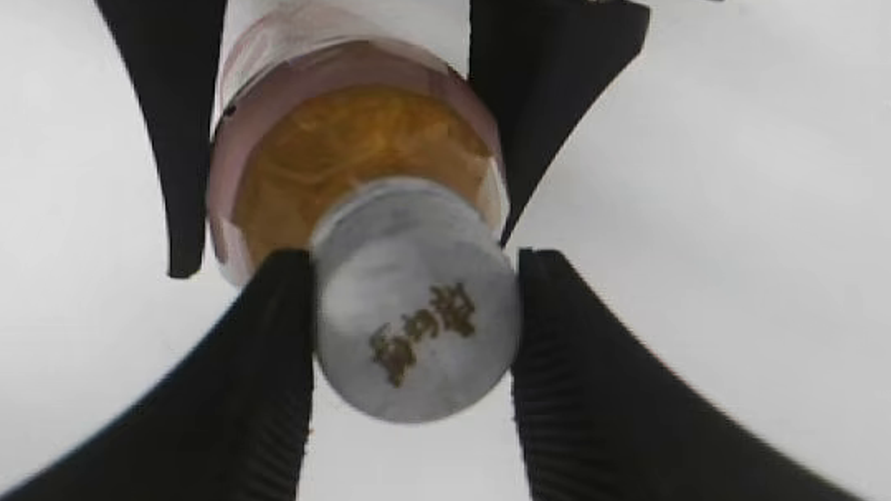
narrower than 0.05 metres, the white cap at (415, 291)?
yes

